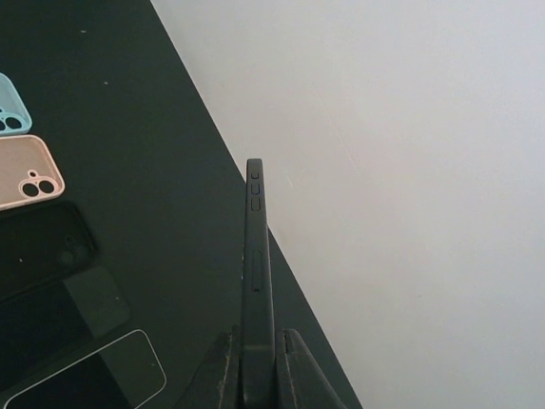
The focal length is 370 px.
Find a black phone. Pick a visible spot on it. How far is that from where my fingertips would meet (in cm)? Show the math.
Where the fingertips would meet: at (256, 349), depth ≈ 9.6 cm
Black phone: at (13, 338), depth ≈ 33.2 cm
Forward = object depth − fingertip depth = 33.2 − 9.6 = 23.6 cm
Right of the fingertips ≈ -21.1 cm
Down from the fingertips ≈ 7.3 cm
Straight-line distance = √(forward² + right² + down²) = √(23.6² + (-21.1)² + 7.3²) = 32.5 cm
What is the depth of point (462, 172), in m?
0.47
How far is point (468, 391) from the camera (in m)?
0.54
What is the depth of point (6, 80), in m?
0.42
